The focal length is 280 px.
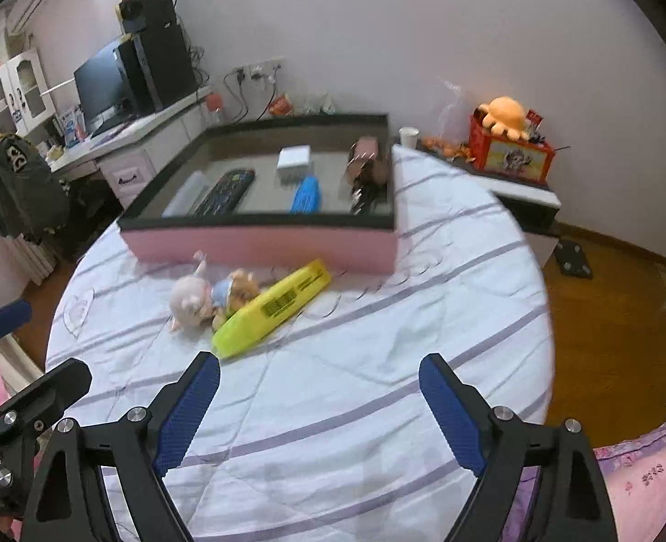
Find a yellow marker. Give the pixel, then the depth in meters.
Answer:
(273, 309), 0.199 meters

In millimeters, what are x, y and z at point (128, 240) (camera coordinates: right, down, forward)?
(-219, -36, 245)

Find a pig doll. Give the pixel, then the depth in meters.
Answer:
[207,300], 0.200 meters

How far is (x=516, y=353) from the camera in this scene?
0.168m

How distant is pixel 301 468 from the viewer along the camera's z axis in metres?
0.134

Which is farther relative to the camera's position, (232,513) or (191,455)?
(191,455)

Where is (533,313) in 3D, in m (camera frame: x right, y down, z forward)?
(0.166, 0.033, 0.187)

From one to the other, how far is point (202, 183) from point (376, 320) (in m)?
0.285

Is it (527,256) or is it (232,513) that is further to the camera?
(527,256)

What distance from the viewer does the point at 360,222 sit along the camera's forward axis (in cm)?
19.7

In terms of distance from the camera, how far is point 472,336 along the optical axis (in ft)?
0.595

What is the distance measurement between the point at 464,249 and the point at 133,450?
0.864 feet

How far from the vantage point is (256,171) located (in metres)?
0.356

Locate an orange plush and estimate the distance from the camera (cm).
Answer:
[505, 114], 74.4 cm

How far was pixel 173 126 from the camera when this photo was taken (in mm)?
854

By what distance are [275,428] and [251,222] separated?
149 mm

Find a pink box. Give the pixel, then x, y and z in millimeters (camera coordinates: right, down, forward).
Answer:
(259, 243), at (-60, -23, 224)

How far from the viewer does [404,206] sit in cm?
28.3

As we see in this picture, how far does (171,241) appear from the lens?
0.236 m

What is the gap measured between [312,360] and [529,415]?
159 millimetres
